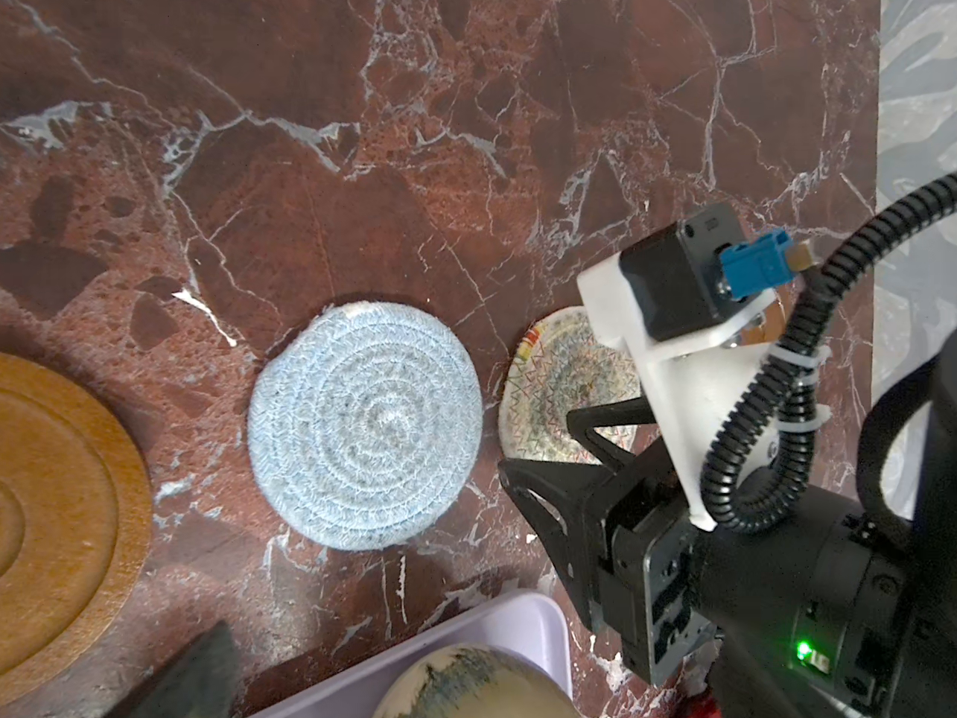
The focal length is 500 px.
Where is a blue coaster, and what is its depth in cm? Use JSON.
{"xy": [363, 417], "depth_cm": 22.2}
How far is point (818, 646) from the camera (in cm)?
14.6
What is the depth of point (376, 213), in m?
0.225
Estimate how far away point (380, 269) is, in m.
0.228
